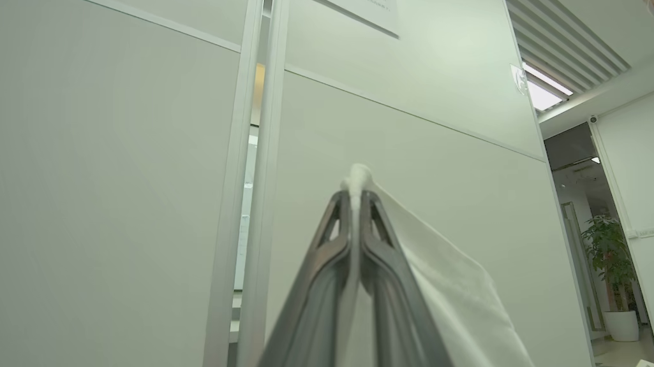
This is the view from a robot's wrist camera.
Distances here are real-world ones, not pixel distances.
A straight line from the spot at 522,285 to the spot at 260,219 would be 677 mm long.
The Euclidean distance from the spot at 464,176 to the spot at 153,348 measures 702 mm.
Along the camera's viewing axis, the spot at 153,348 is 390 mm out.
Measured in 3D, the distance from the spot at 170,352 to the spot at 242,122 is 346 mm.
The spot at 522,285 sits 748 mm from the camera.
